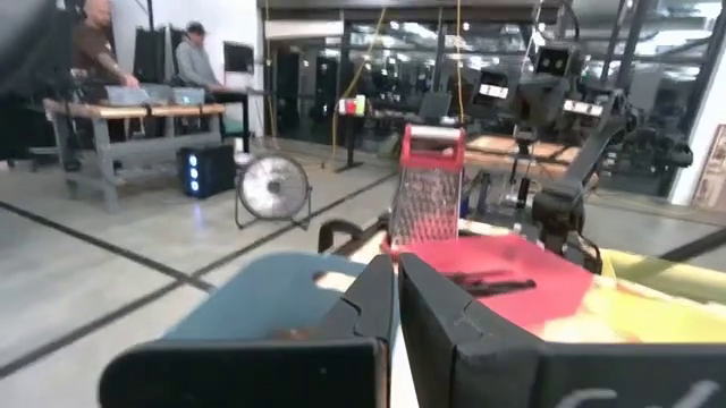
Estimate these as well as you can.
Q1. How long is the handle at pixel column 422, row 159 in actual size?
A1. It measures roughly 114 millimeters.

